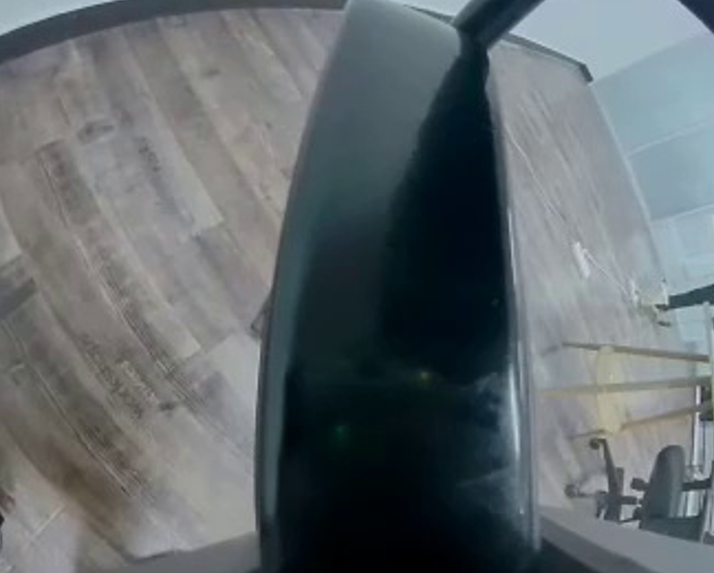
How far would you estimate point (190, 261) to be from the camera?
0.68m

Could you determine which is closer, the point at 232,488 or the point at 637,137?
the point at 232,488

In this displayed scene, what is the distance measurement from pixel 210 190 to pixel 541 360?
129.6 cm

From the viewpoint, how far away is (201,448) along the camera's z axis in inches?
23.09

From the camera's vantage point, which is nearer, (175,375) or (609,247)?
(175,375)

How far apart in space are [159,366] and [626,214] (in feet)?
12.21

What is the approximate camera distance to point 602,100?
120.62 inches

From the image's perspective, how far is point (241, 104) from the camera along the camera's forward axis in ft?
2.69

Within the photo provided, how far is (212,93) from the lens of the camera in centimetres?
78.8

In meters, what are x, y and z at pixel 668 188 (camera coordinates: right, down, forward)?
(3.520, -1.364, 2.844)

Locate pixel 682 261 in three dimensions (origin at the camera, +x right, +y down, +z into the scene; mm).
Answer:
(3964, -516, 2956)

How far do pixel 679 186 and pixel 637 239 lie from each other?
1078 millimetres

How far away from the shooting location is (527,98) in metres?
1.81

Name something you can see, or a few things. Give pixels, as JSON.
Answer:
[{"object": "panel", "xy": [393, 342]}]

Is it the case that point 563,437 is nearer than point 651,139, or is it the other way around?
point 563,437

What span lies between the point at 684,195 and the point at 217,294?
15.200 ft

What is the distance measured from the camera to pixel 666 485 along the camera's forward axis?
84.6 cm

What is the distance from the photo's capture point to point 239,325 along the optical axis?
27.33 inches
